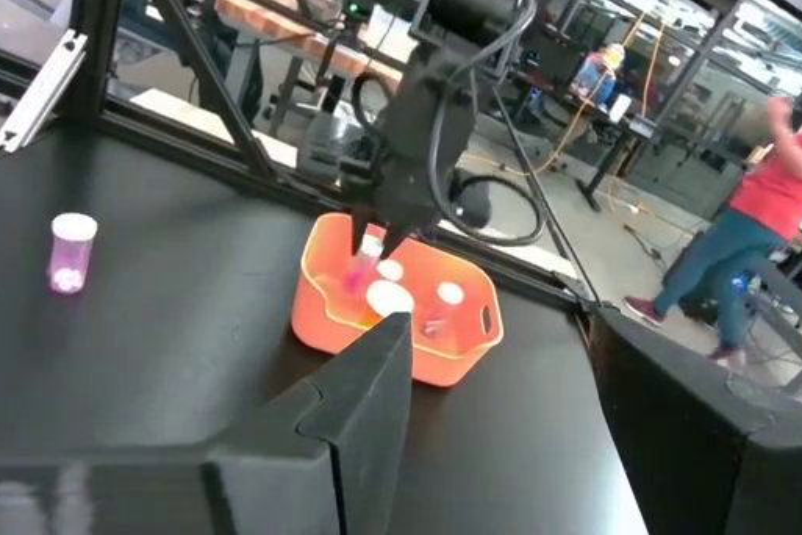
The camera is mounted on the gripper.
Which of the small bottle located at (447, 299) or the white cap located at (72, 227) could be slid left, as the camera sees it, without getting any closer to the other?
the white cap
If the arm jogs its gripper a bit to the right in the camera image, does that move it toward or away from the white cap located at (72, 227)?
away from
